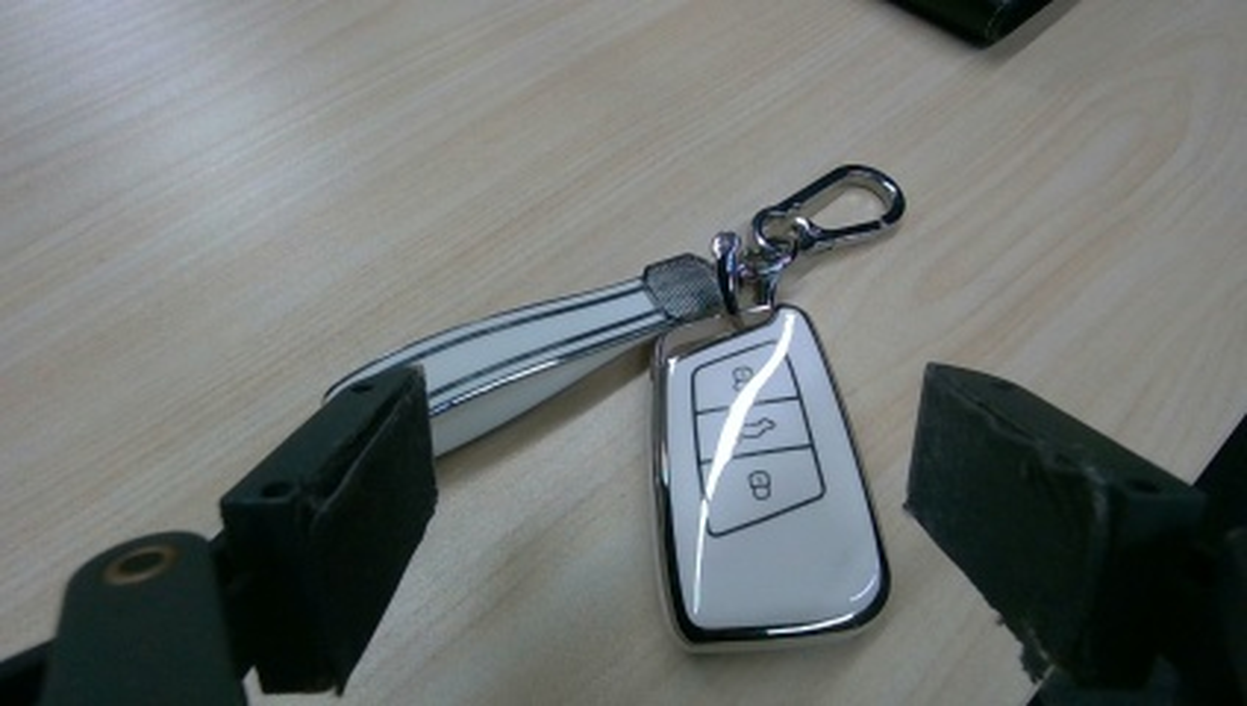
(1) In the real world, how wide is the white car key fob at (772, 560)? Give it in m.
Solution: 0.038 m
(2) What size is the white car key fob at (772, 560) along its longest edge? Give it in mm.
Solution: 57 mm
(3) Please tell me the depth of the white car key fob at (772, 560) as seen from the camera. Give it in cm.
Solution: 11.2 cm
